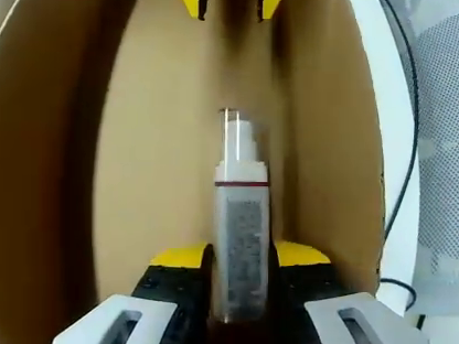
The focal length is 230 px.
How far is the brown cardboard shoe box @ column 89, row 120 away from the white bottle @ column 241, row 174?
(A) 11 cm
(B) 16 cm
(A) 11 cm

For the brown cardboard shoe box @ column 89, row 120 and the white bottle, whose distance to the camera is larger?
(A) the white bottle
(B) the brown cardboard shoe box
(B) the brown cardboard shoe box

